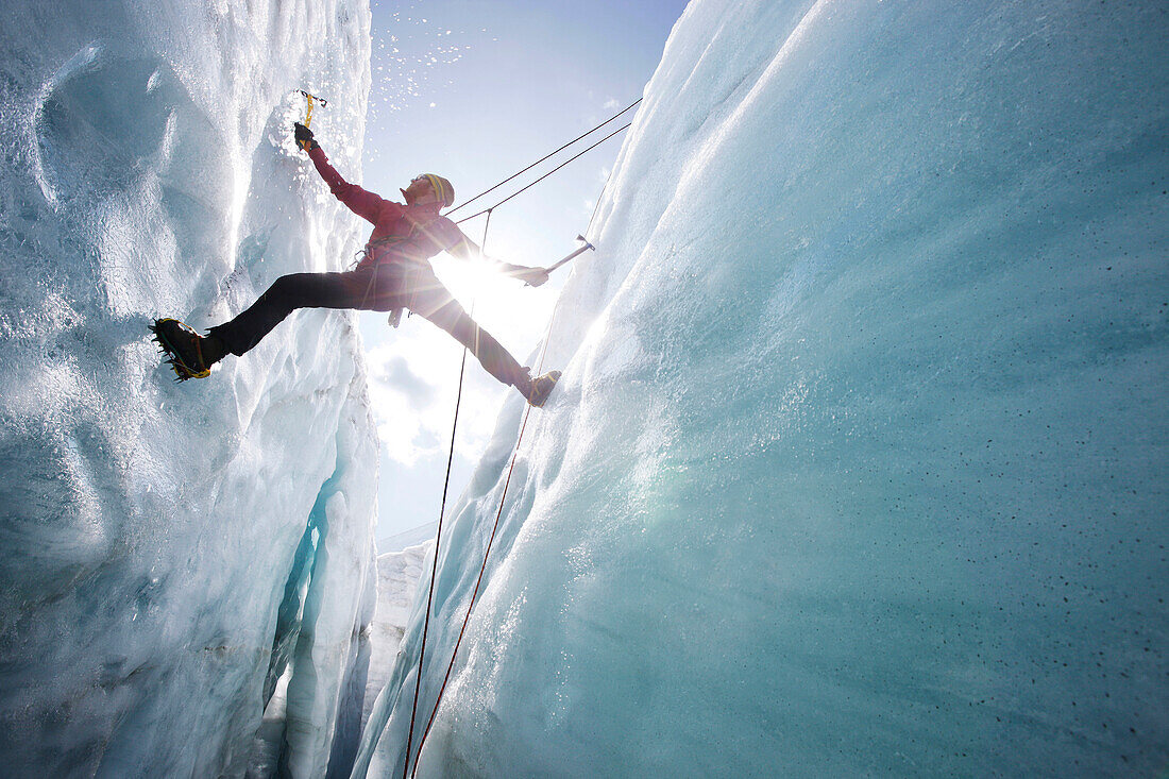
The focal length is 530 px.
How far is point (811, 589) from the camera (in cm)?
123.2
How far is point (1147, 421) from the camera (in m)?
0.996
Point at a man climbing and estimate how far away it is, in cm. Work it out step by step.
Pixel: (369, 281)
Opposite edges: (154, 323), (544, 270)
Size in pixels = √((544 − 154)² + (323 − 270)²) = 394 px
True size ≈ 180.2 cm
Distance = focal length × true size / size in pixels = 530 × 180.2 / 394 = 242.4 cm
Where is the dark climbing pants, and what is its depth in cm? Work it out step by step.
Pixel: (370, 298)
Opposite edges: (213, 327), (514, 358)
Size in pixels = √((514 − 213)² + (358 − 327)²) = 303 px
True size ≈ 133.5 cm
Distance = focal length × true size / size in pixels = 530 × 133.5 / 303 = 233.5 cm
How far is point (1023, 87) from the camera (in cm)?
123.7
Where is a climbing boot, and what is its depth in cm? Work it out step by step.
Pixel: (186, 349)
Opposite edges: (152, 324), (209, 368)
Size in pixels = √((209 − 152)² + (368 − 324)²) = 72 px
True size ≈ 25.1 cm
Distance = focal length × true size / size in pixels = 530 × 25.1 / 72 = 184.8 cm
